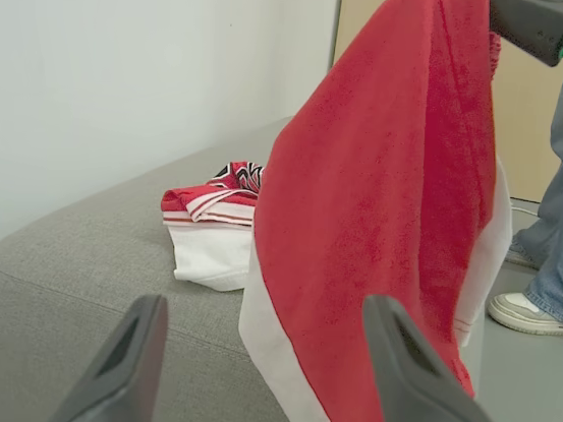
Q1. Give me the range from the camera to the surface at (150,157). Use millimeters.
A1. 1126

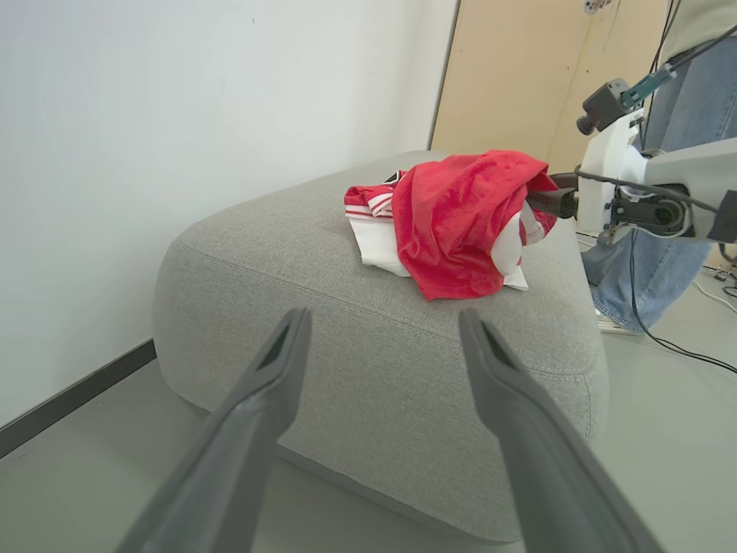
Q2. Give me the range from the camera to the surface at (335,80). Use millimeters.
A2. 1056

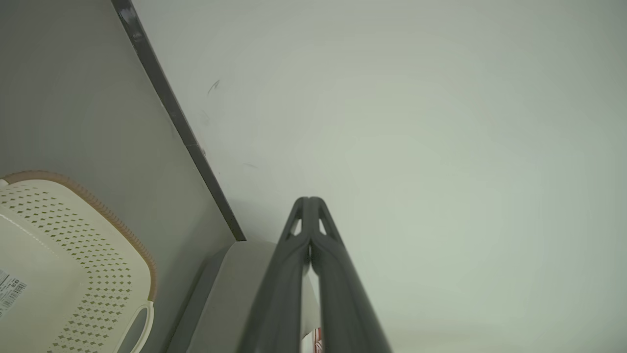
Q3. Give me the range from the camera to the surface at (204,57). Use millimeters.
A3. 617

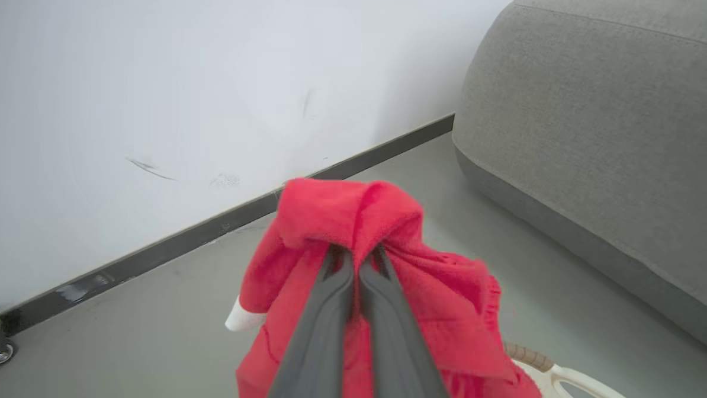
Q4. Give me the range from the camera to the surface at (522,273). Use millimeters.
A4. 465

